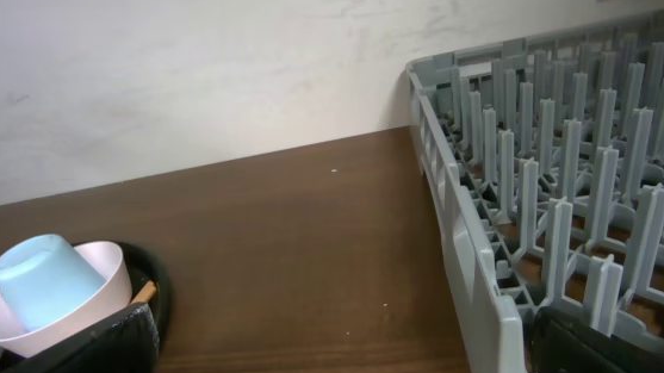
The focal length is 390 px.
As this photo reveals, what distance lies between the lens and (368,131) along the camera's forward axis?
0.61 metres

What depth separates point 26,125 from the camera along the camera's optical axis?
63.5cm

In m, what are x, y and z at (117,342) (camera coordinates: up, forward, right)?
(-0.032, 0.079, -0.044)

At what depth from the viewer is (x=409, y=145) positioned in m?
0.55

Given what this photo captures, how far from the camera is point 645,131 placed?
0.32 meters

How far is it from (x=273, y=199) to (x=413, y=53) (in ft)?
0.94

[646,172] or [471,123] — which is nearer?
[646,172]

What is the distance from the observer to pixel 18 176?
27.02 inches

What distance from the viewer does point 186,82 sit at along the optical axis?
1.929 ft

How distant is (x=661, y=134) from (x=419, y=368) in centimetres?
34.2

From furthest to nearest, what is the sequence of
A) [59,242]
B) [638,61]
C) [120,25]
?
[120,25], [638,61], [59,242]

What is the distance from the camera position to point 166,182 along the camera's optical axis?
0.63 m

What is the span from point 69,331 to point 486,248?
33.9cm

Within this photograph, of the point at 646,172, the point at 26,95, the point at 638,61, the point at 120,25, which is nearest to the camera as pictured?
the point at 646,172

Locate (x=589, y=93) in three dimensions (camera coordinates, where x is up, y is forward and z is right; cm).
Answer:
(12.2, 49.6, 33.7)

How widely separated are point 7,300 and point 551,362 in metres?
0.41

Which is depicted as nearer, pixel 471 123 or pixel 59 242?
pixel 59 242

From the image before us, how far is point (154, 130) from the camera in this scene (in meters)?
0.63

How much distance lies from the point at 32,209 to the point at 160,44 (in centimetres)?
37.4

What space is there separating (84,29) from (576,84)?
0.66 meters

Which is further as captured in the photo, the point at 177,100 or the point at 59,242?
the point at 177,100

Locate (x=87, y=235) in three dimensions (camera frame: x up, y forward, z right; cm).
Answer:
(-6.8, 53.7, -33.8)

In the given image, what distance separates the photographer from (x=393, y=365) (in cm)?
26.6
